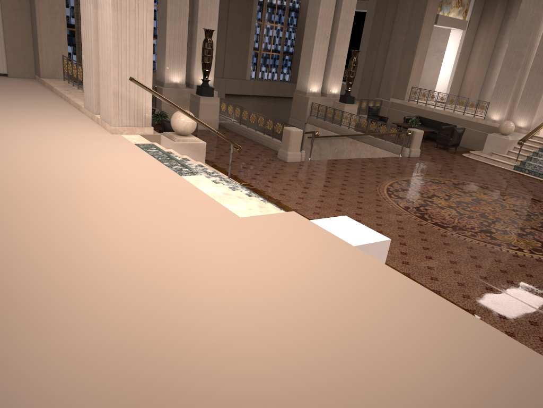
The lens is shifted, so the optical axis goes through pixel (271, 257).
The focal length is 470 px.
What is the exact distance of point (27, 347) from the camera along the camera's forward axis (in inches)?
111

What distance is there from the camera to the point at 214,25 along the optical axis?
14.8 metres

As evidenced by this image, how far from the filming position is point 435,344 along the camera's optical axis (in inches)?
135

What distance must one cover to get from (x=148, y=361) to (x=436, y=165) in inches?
514

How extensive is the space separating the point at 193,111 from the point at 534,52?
1183cm

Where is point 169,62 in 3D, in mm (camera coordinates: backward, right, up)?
(-14506, -3153, 6053)

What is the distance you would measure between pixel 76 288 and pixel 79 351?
30.5 inches

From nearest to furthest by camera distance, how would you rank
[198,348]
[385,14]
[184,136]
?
[198,348], [184,136], [385,14]

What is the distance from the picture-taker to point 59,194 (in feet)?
16.9

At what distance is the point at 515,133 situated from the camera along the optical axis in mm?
16123

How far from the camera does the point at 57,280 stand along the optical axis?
140 inches

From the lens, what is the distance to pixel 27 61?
12.4m

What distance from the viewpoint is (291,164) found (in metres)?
11.8

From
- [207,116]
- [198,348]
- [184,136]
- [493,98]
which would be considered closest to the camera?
[198,348]

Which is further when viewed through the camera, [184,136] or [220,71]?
[220,71]

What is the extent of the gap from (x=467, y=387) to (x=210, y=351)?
66.0 inches

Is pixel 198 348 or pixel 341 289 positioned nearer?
pixel 198 348

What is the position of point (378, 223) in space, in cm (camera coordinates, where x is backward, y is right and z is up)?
(-864, 199, 63)

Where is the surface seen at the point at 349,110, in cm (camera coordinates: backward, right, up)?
(-1741, 292, 547)

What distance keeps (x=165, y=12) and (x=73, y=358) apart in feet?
45.3

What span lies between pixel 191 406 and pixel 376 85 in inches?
837

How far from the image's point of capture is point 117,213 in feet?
16.1

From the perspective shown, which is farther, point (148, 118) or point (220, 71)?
point (220, 71)
